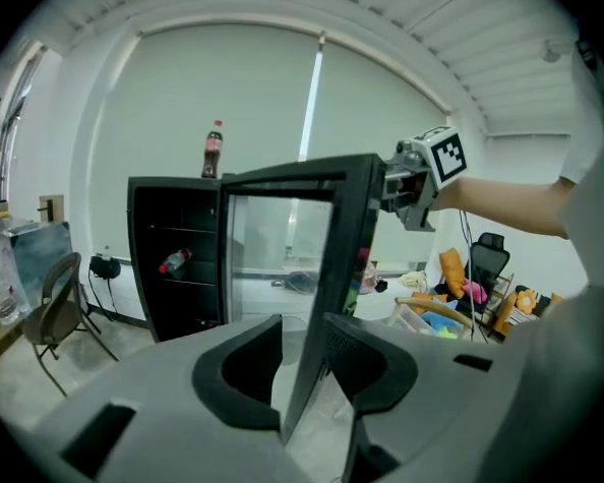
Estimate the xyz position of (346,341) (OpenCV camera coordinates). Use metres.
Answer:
(0.027, 0.061, 0.083)

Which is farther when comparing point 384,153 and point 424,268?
point 424,268

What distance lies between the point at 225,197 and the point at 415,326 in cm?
158.5

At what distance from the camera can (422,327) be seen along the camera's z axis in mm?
1005

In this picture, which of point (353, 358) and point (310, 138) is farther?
point (310, 138)

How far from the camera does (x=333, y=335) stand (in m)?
0.096

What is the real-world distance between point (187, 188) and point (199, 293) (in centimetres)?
64.5

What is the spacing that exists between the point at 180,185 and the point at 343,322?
51.9 cm

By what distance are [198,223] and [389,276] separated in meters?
1.826

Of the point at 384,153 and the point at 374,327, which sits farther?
the point at 384,153

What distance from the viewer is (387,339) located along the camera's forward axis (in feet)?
0.221

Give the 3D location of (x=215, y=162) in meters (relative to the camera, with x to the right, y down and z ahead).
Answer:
(-0.320, -0.293, 0.484)

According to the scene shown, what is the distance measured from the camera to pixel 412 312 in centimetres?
112.9

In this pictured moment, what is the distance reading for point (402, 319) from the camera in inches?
42.49

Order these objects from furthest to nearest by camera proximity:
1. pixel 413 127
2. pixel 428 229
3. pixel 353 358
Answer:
pixel 413 127
pixel 428 229
pixel 353 358

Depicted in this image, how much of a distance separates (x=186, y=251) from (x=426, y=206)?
908mm

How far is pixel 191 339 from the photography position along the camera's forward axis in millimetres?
65

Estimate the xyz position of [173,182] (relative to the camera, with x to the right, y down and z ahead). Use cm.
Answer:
(-38.0, -17.4, 35.8)

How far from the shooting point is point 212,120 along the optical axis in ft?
2.504

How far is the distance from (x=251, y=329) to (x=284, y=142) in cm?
111.2

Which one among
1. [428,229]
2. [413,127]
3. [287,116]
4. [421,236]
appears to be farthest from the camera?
[421,236]

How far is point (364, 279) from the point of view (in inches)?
44.48

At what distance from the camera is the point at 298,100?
0.856 meters
